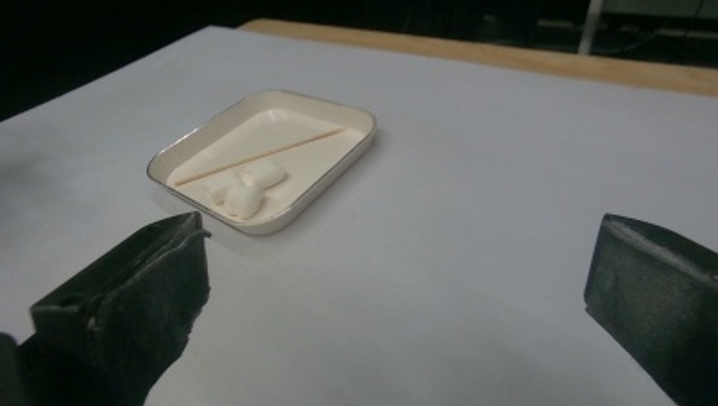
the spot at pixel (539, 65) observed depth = 42.2 cm
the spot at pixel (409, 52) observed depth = 49.3 cm
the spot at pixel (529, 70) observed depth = 41.5 cm
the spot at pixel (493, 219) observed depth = 24.7 cm
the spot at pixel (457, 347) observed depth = 18.9 cm
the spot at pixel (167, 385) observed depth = 19.4 cm
